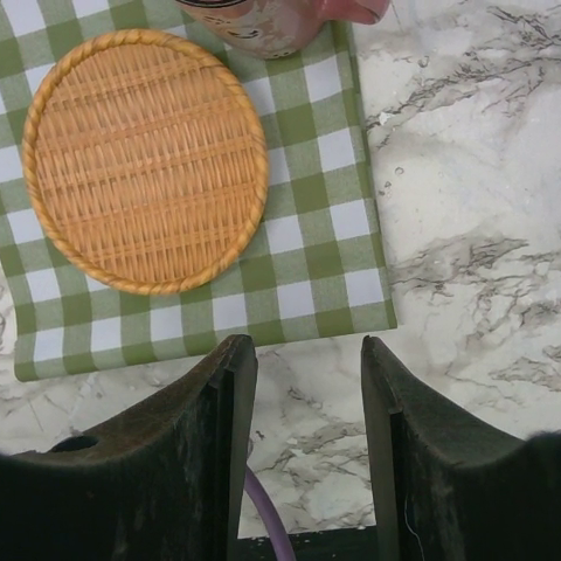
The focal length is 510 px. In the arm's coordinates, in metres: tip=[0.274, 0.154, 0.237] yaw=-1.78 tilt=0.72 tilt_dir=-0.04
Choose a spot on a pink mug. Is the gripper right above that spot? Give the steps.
Pink mug: at (268, 28)
Where the gripper would land: (361, 261)
Error right in the image ≈ -0.046 m
Error up in the image ≈ 0.134 m
Image right, in the arm's axes = (cos(yaw), sin(yaw)) = (cos(-1.78), sin(-1.78)) = (-0.208, -0.978)
Image up, in the arm's axes = (-sin(yaw), cos(yaw)) = (0.978, -0.208)
Move = error right × image right + error up × image up = -0.046 × (-0.208, -0.978) + 0.134 × (0.978, -0.208) = (0.141, 0.017) m
Goal = tip + move = (0.274, 0.154) + (0.141, 0.017) = (0.415, 0.171) m
Length of the move = √(0.141² + 0.017²) = 0.142 m
Lined up (within 0.02 m)? 0.142 ≥ 0.02, so no
